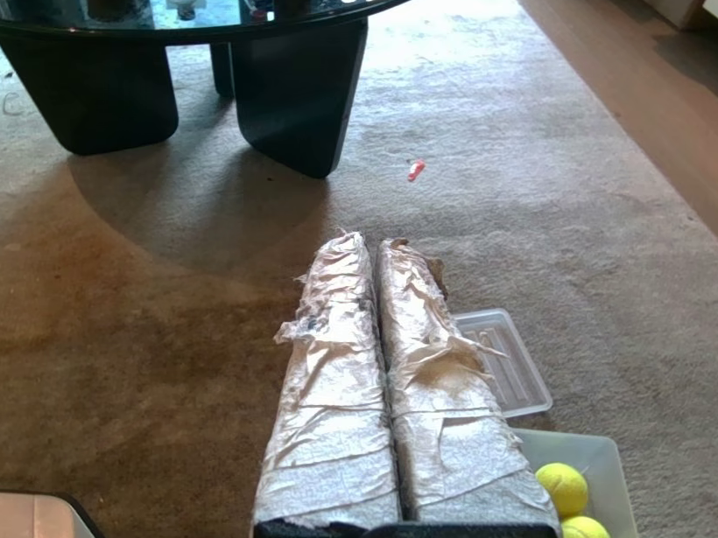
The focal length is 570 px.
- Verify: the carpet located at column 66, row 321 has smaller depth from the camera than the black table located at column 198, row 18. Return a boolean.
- false
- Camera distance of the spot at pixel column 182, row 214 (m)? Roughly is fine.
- roughly 1.06 m
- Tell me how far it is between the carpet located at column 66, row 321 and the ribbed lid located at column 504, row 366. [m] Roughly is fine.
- roughly 0.70 m
